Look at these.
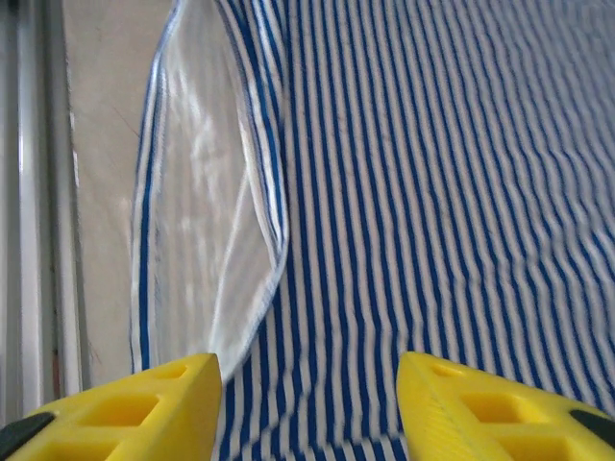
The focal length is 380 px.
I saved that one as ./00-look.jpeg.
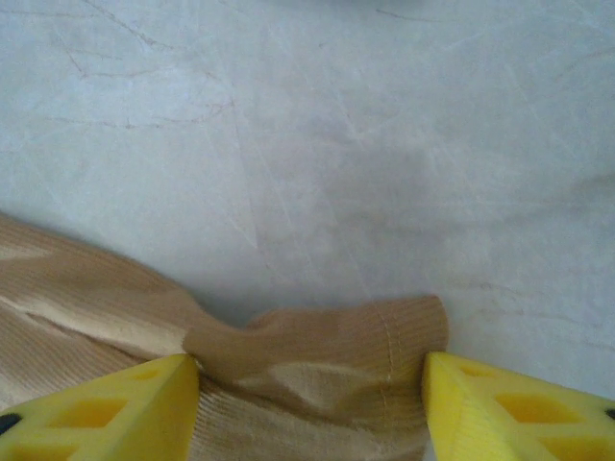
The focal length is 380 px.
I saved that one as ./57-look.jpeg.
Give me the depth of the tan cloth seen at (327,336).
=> 9.7 cm
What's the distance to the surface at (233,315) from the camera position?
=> 10.7 cm
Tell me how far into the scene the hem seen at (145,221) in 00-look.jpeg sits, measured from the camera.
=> 22.9 cm
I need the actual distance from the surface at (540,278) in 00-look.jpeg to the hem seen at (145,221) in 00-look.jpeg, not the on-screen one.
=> 23.9 cm
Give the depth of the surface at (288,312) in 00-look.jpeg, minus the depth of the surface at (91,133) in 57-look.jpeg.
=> 10.5 cm
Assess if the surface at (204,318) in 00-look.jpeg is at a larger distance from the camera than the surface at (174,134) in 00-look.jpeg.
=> no
